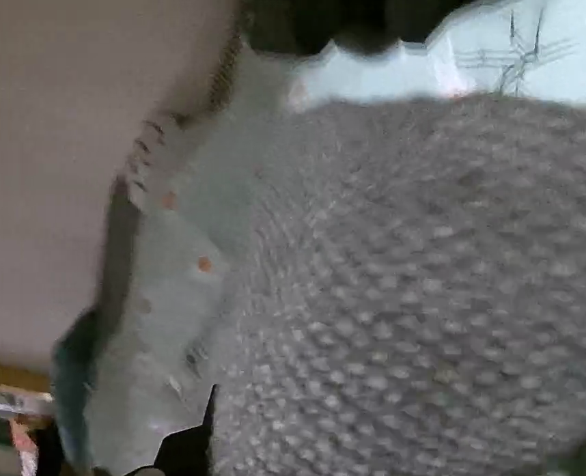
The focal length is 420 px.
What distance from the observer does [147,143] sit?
3.383 ft

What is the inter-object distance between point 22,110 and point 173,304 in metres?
0.906

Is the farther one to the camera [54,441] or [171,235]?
[54,441]

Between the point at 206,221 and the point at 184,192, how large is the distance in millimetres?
54

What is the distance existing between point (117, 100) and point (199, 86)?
236mm

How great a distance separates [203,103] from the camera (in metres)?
1.139

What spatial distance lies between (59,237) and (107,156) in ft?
1.011

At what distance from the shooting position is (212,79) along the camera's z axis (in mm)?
1118

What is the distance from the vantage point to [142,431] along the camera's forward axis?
2.062 feet

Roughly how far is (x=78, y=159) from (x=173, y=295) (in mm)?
795

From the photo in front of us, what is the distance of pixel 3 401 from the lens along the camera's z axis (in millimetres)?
1321

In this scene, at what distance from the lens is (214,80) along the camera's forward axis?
1.118 m

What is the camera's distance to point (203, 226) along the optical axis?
523mm

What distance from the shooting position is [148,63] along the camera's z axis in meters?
1.061

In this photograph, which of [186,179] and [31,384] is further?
[31,384]

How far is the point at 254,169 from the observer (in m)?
0.490

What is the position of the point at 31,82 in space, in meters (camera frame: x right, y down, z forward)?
(-0.736, -0.480, 0.984)

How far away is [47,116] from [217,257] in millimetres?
897

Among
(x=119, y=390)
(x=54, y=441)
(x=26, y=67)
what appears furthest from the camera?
(x=54, y=441)

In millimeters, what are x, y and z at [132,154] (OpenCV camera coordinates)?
(-439, -244, 1092)

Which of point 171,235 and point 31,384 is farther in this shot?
point 31,384

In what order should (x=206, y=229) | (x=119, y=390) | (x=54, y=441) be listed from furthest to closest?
(x=54, y=441) → (x=119, y=390) → (x=206, y=229)

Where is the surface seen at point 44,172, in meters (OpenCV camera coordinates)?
(-0.739, -0.223, 1.097)
